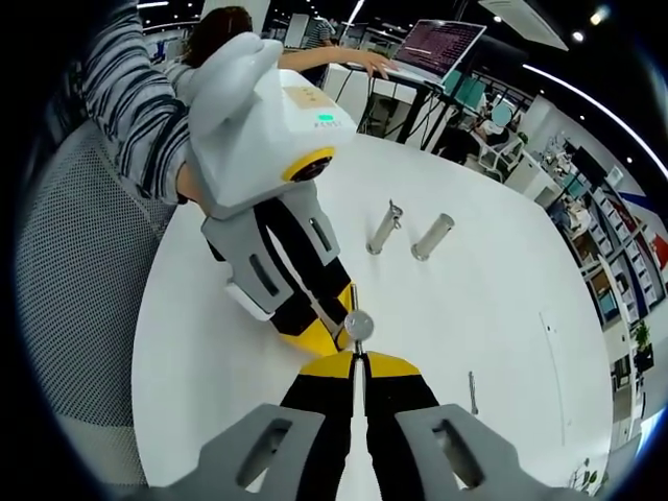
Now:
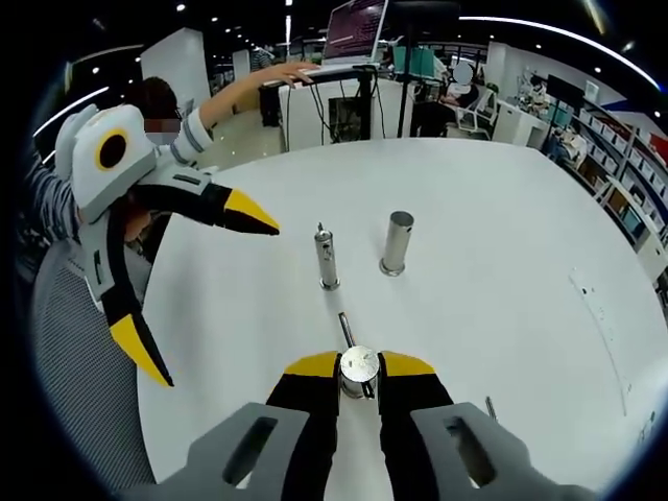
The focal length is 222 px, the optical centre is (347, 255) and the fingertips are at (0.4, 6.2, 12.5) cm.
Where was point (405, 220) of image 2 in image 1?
[450, 222]
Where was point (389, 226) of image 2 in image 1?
[435, 221]
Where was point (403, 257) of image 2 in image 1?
[433, 248]
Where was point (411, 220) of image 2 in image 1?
[452, 223]
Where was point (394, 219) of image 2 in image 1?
[443, 218]
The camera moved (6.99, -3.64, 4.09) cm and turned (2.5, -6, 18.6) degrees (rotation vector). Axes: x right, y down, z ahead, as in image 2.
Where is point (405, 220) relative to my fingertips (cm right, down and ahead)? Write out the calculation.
In image 1: (450, 222)
Lens distortion: too large to triangulate
Depth by eye ≈ 17.0 cm
Right of the camera ≈ 4.6 cm
Down from the camera ≈ -2.7 cm
Offset = (right, down, depth) − fingertips = (4.6, -2.7, 17.0) − (0.4, 6.2, 12.5) = (4.2, -8.9, 4.5) cm
Between the fingers? no
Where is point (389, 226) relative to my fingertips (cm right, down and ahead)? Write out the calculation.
In image 1: (435, 221)
Lens distortion: too large to triangulate
Depth by eye ≈ 18.0 cm
Right of the camera = (x − centre x) × depth / focal length = (389 − 347) × 18.0 / 222 = 3.4 cm
Down from the camera = (y − centre y) × depth / focal length = (226 − 255) × 18.0 / 222 = -2.4 cm
Offset = (right, down, depth) − fingertips = (3.4, -2.4, 18.0) − (0.4, 6.2, 12.5) = (3.0, -8.6, 5.5) cm
Between the fingers? no
